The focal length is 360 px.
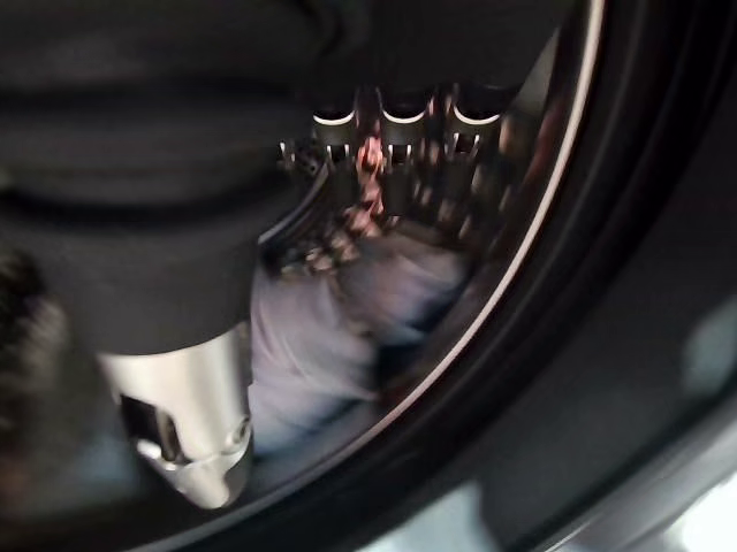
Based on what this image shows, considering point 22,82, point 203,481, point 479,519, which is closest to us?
point 22,82

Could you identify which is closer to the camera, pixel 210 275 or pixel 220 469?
pixel 210 275

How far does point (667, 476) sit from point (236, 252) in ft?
0.626

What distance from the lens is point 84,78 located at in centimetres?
4.3

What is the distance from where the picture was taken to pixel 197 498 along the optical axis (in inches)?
3.83

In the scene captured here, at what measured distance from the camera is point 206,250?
0.197 feet

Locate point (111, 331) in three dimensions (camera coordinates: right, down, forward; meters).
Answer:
(-0.043, 0.007, 0.066)

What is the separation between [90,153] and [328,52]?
4.2 cm

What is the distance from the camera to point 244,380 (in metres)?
0.086

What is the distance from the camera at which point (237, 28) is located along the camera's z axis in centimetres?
4.6

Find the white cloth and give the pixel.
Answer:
(335, 322)

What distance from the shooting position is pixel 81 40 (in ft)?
0.132

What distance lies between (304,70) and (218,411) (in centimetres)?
7.1

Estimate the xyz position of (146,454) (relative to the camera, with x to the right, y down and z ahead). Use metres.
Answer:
(-0.048, 0.038, 0.086)

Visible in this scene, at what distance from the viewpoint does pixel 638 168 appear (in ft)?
0.437

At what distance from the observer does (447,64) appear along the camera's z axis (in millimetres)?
70

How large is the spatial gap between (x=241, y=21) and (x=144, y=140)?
0.019 m

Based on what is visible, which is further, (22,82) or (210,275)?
(210,275)
